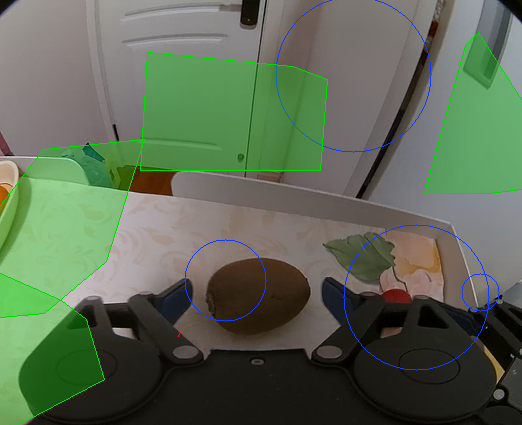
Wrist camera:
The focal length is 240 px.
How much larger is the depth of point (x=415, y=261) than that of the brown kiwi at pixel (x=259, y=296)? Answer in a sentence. I'd say 6.2cm.
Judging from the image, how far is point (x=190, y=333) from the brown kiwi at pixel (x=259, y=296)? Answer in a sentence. It comes to 5.7cm.
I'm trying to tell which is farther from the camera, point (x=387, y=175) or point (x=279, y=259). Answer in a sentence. Point (x=387, y=175) is more distant.
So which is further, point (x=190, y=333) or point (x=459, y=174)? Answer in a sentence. Point (x=459, y=174) is more distant.
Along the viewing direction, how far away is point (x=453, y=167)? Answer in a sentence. I'd say 22.3cm.
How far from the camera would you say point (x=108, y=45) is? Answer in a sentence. The camera is 73.4cm from point (x=108, y=45).
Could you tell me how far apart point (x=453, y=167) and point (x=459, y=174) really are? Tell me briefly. 2.1cm
